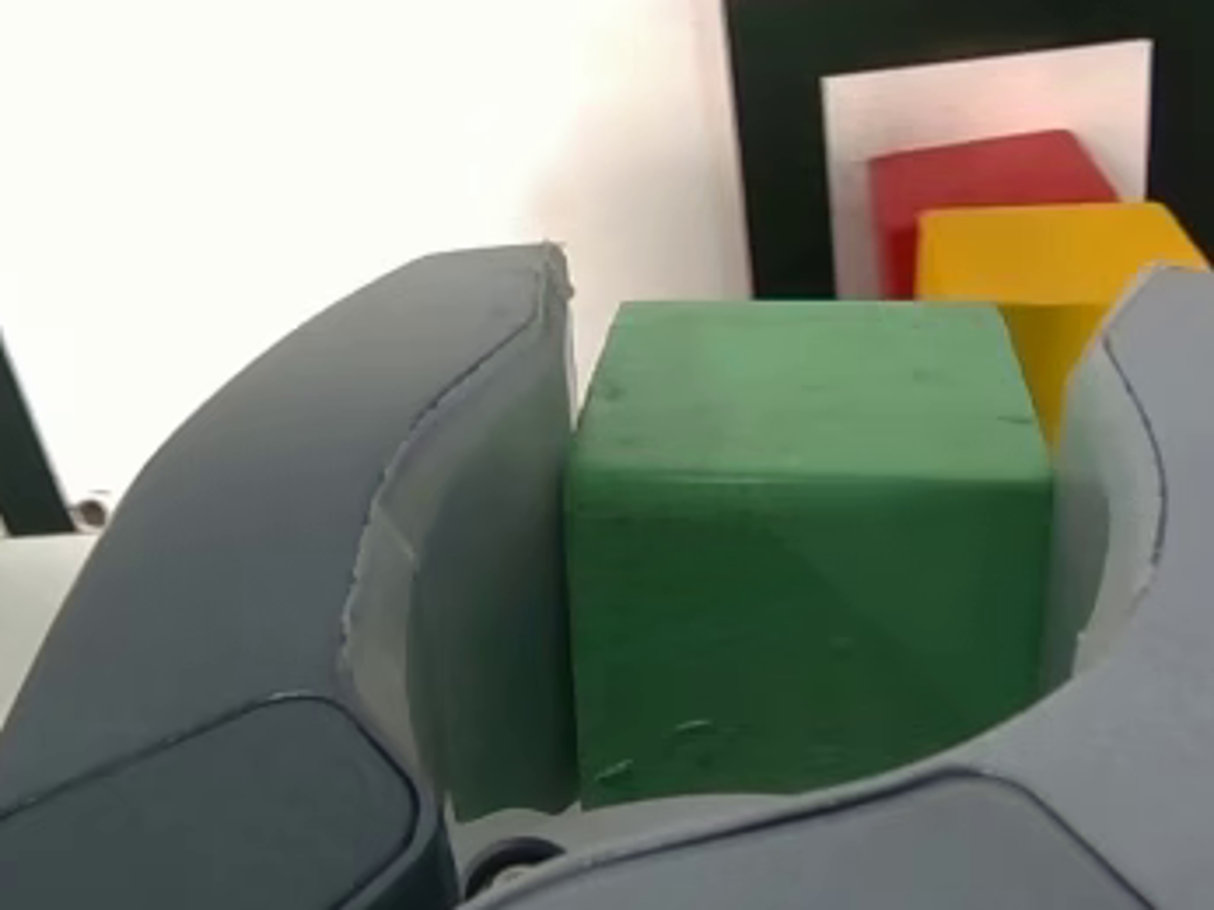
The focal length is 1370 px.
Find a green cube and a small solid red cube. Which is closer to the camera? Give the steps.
Green cube: at (837, 523), depth ≈ 11.1 cm
Small solid red cube: at (1040, 166), depth ≈ 25.8 cm
Depths: 11.1 < 25.8
Closer to the camera: green cube
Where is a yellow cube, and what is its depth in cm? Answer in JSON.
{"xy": [1054, 264], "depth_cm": 21.3}
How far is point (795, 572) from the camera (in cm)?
11.3
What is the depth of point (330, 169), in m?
0.285
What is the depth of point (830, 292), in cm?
28.7
